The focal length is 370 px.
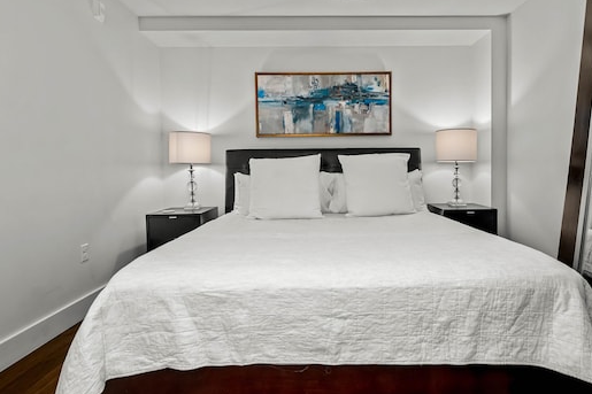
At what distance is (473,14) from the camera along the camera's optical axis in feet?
10.4

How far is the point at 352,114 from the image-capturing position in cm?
366

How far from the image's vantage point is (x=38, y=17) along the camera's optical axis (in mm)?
2249

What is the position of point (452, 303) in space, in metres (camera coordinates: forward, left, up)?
(1.37, -0.60, -0.41)

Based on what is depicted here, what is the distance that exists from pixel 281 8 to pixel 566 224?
9.24ft

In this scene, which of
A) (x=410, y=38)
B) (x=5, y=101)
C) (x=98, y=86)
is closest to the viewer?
(x=5, y=101)

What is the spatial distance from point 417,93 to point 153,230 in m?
2.83

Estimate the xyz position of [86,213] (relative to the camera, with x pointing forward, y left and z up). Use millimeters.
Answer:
(2717, 1474, -110)

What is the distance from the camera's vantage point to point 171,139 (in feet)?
11.2

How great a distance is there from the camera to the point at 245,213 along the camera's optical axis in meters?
3.15

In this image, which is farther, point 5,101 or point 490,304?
point 5,101

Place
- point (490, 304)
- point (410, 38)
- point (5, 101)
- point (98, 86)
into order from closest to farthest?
point (490, 304)
point (5, 101)
point (98, 86)
point (410, 38)

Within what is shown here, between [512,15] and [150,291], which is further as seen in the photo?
[512,15]

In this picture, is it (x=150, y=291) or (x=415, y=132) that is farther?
(x=415, y=132)

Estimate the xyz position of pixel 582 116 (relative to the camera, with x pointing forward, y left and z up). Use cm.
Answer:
(227, -189, 53)

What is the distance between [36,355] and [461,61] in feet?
13.6

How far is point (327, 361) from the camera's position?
1.41 metres

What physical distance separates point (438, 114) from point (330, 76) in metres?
1.18

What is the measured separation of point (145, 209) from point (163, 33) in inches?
64.5

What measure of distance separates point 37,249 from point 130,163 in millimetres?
1161

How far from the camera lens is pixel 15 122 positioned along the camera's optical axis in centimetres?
210

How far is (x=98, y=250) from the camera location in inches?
113

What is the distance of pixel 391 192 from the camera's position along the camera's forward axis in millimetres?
2886
